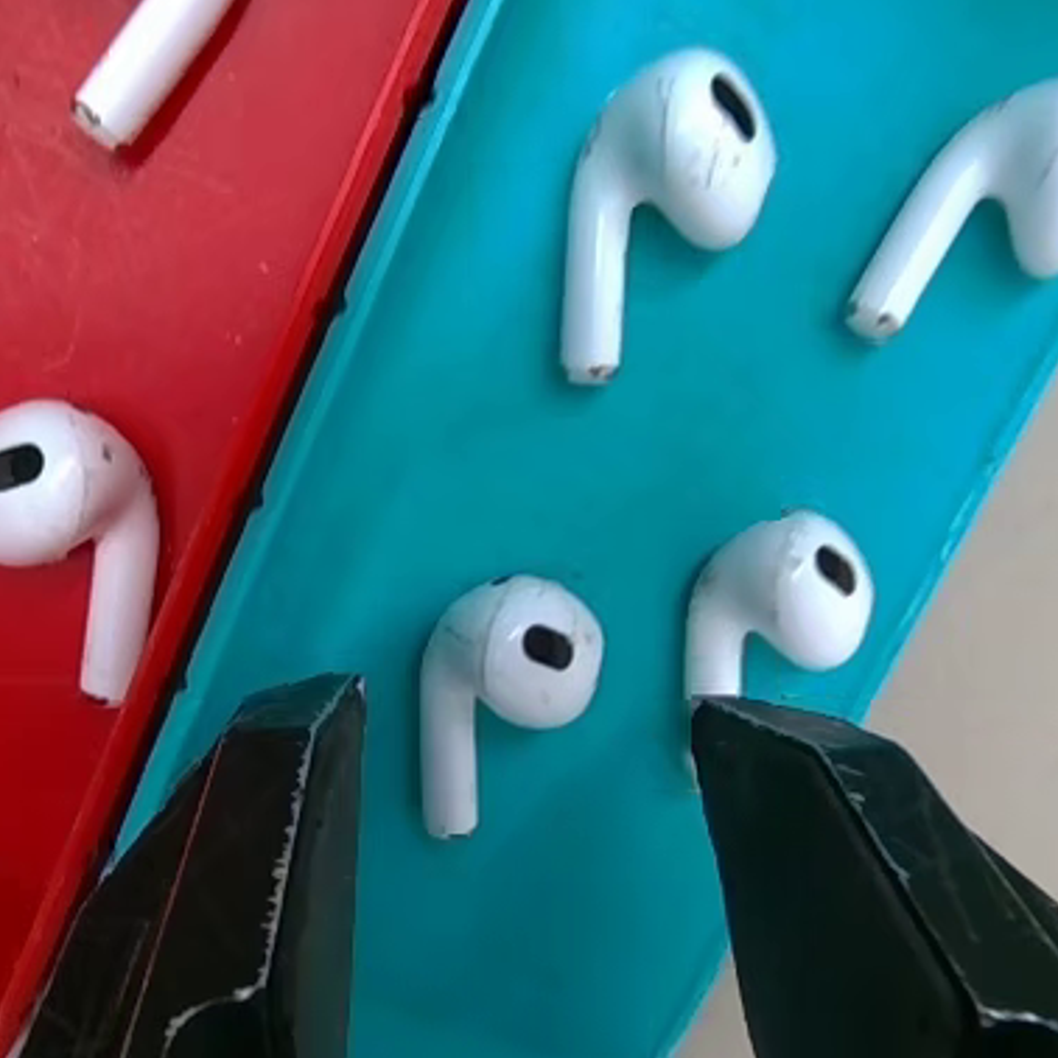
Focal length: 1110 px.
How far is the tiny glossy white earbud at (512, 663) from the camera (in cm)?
11.8
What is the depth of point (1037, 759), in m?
0.129
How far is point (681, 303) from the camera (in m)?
0.112
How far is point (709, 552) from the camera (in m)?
0.119
